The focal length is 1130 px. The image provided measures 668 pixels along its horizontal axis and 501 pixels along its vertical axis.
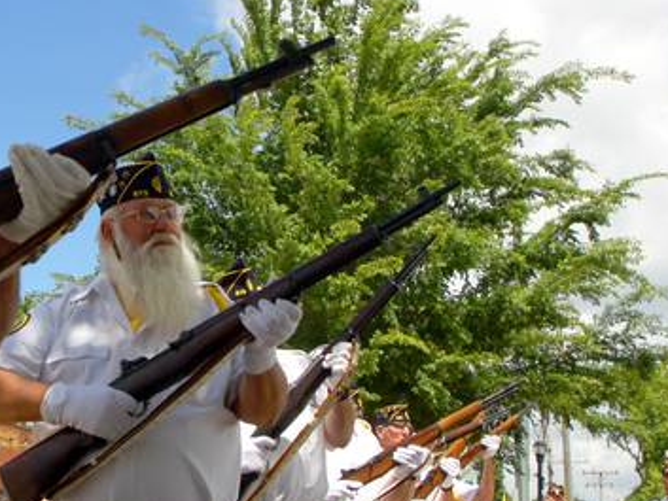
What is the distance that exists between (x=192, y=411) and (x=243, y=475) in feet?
4.57

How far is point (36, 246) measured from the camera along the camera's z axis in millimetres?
2400

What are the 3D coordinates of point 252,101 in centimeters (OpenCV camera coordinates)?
(-138, -253, 1916)

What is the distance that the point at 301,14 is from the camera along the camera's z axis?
21.1 meters

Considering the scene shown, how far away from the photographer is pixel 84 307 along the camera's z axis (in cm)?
392

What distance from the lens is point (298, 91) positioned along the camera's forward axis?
19488 mm

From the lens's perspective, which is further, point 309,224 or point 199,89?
point 309,224

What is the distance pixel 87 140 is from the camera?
96.7 inches

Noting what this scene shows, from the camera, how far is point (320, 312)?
54.2 feet

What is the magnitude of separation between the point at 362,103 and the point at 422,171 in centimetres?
153

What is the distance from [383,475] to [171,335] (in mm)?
3498

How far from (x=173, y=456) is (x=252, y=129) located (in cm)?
1490

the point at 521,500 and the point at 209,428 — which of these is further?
the point at 521,500

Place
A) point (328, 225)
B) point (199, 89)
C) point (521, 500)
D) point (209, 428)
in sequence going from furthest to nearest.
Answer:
point (521, 500)
point (328, 225)
point (209, 428)
point (199, 89)

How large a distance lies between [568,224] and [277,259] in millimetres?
5366

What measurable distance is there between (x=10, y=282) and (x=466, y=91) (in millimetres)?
17995

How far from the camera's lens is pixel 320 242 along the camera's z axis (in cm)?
1684

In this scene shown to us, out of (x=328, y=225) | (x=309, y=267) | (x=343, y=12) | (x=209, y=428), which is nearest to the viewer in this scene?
(x=209, y=428)

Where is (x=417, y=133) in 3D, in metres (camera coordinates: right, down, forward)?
(1.37, -1.94, 18.78)

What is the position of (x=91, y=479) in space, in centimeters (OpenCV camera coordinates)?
(-72, 68, 331)

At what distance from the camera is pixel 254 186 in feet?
56.7

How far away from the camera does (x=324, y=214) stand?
57.4 ft

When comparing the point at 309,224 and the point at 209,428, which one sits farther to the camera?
the point at 309,224
